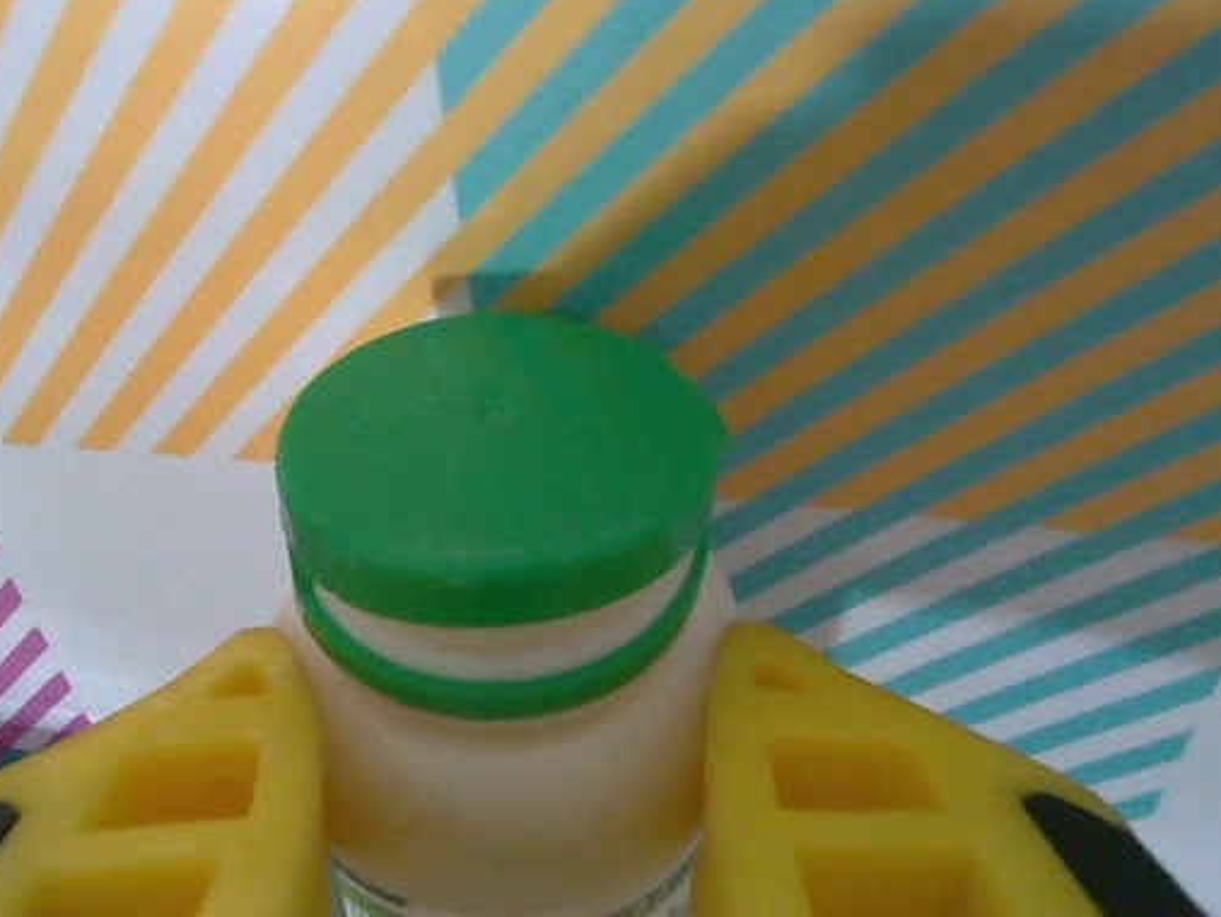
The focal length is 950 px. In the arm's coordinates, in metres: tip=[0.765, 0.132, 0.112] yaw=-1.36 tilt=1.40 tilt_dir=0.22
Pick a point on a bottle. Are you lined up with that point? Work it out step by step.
Bottle: at (503, 616)
Spot straight below the gripper: (488, 698)
Error right in the image ≈ 0.003 m
Error up in the image ≈ -0.013 m, after correcting for the viewing angle (in raw pixels, the point is above the landing spot)
Image right, in the arm's axes = (cos(yaw), sin(yaw)) = (cos(-1.36), sin(-1.36)) = (0.209, -0.978)
Image up, in the arm's axes = (-sin(yaw), cos(yaw)) = (0.978, 0.209)
Move = error right × image right + error up × image up = 0.003 × (0.209, -0.978) + (-0.013) × (0.978, 0.209) = (-0.012, -0.006) m
Goal = tip + move = (0.765, 0.132) + (-0.012, -0.006) = (0.753, 0.126) m
Distance to move = √((-0.012)² + (-0.006)²) = 0.013 m
Lined up (within 0.02 m)? 0.013 < 0.02, so yes
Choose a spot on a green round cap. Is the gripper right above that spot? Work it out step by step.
Green round cap: at (488, 469)
Spot straight below the gripper: (488, 698)
Error right in the image ≈ 0.004 m
Error up in the image ≈ -0.002 m
Image right, in the arm's axes = (cos(yaw), sin(yaw)) = (cos(-1.36), sin(-1.36)) = (0.209, -0.978)
Image up, in the arm's axes = (-sin(yaw), cos(yaw)) = (0.978, 0.209)
Move = error right × image right + error up × image up = 0.004 × (0.209, -0.978) + (-0.002) × (0.978, 0.209) = (-0.001, -0.004) m
Goal = tip + move = (0.765, 0.132) + (-0.001, -0.004) = (0.764, 0.128) m
Distance to move = √((-0.001)² + (-0.004)²) = 0.004 m
Lined up (within 0.02 m)? 0.004 < 0.02, so yes
